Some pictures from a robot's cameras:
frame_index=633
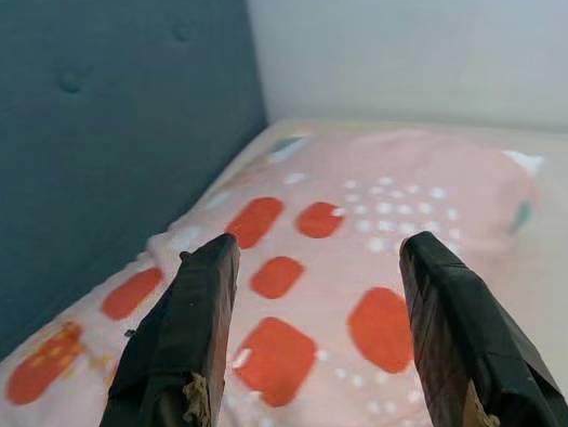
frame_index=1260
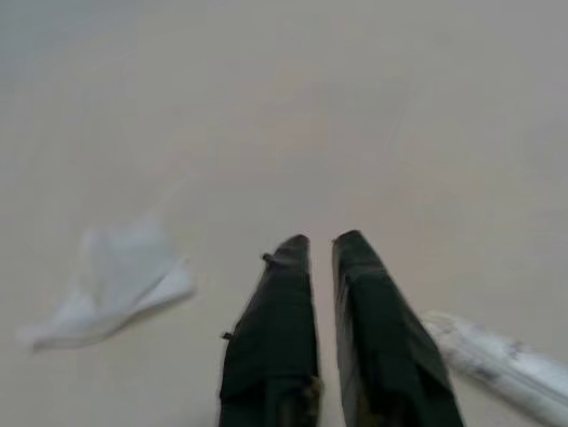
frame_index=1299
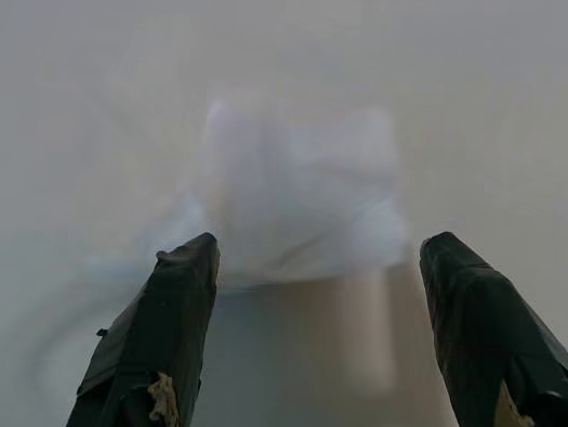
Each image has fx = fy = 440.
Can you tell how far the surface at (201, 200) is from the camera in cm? roughly 13.1 cm
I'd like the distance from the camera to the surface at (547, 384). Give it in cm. roughly 6.2 cm
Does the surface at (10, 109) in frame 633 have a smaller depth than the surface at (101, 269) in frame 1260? nope
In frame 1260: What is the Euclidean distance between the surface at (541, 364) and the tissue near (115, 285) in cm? roughly 20.7 cm
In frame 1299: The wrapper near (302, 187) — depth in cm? roughly 12.4 cm
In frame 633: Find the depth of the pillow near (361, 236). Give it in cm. roughly 38.4 cm
